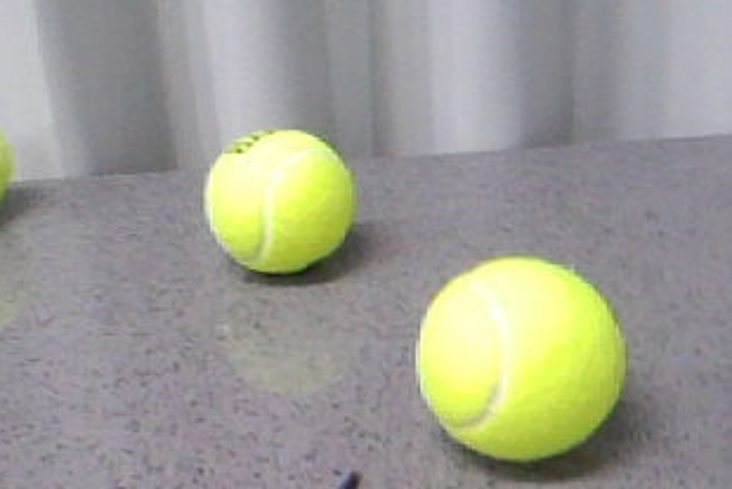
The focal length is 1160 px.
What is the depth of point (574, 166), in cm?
63.3
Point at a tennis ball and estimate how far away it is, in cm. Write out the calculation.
Location: (523, 341)
Endpoints: (416, 359), (624, 359)
Apparent span = 624 - 416 = 208 px
Real span ≈ 6.5 cm
Depth = focal length × real span / apparent span = 1160 × 6.5 / 208 = 36.2 cm
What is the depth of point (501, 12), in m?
0.639
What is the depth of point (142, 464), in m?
0.403
